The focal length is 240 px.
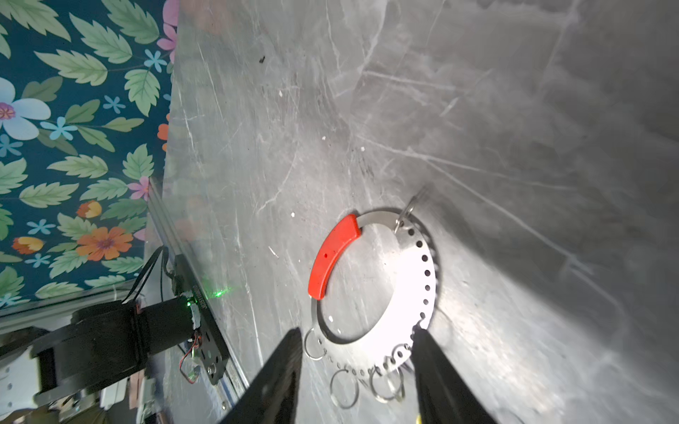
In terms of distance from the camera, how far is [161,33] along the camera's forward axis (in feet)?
1.365

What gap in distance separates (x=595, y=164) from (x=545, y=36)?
5.6 cm

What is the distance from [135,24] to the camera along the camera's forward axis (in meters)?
0.390

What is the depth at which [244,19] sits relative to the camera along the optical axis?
24.7 cm

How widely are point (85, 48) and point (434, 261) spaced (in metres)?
0.581

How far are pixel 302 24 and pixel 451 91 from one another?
14.1 centimetres

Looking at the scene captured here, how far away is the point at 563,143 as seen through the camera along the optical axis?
0.334 feet

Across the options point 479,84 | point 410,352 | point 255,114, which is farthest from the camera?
point 255,114

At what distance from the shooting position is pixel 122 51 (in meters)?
0.397

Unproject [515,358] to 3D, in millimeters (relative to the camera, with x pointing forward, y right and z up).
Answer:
(118, 78, -72)

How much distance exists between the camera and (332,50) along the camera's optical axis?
176mm

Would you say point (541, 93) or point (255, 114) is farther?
point (255, 114)

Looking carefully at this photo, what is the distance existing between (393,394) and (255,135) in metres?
0.247

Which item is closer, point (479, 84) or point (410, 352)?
point (479, 84)

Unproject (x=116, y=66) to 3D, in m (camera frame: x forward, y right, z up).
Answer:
(0.401, -0.405, 0.218)

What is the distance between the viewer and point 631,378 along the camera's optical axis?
94 mm

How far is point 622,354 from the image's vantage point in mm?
95

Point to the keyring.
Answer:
[405,213]
